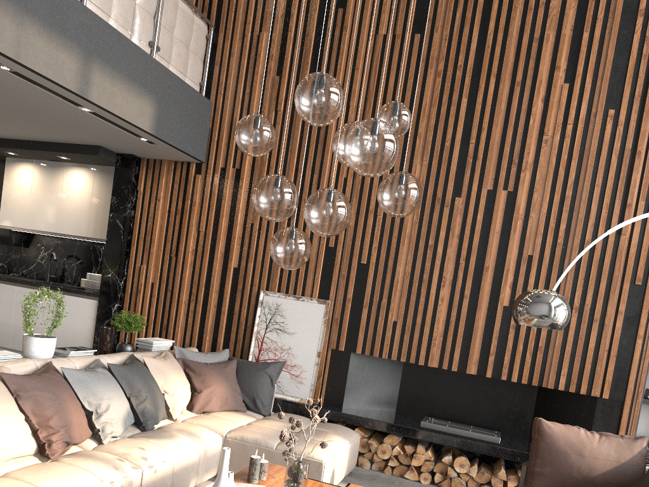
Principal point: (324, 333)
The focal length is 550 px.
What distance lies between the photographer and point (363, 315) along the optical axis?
5168 millimetres

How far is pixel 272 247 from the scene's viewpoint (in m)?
3.07

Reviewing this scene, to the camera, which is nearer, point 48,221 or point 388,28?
point 388,28

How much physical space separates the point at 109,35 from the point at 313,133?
191 centimetres

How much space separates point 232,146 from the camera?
5.53 metres

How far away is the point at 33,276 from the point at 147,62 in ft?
11.8

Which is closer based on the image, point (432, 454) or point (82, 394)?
point (82, 394)

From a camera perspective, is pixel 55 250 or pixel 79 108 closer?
pixel 79 108

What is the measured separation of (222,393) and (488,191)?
2.88m

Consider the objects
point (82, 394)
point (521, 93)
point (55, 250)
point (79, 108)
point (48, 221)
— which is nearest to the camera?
point (82, 394)

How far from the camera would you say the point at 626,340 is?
4519mm

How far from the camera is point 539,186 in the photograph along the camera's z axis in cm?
469

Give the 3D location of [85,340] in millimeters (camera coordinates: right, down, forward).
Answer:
(-2587, 76, 6014)

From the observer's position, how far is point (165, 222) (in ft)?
19.1

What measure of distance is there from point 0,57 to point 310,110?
2360mm

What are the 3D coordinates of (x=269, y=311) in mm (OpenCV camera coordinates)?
(-542, -217, 5418)

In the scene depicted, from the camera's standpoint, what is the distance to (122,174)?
19.1ft

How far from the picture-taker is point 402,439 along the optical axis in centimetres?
515

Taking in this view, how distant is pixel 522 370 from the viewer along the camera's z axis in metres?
4.77

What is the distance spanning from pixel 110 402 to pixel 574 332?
3.65m

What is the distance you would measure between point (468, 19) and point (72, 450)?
15.3ft

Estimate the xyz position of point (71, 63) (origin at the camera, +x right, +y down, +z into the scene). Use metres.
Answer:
(-1.76, -1.88, 3.87)

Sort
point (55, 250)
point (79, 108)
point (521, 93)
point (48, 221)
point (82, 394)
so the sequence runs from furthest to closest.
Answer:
point (55, 250), point (48, 221), point (521, 93), point (79, 108), point (82, 394)
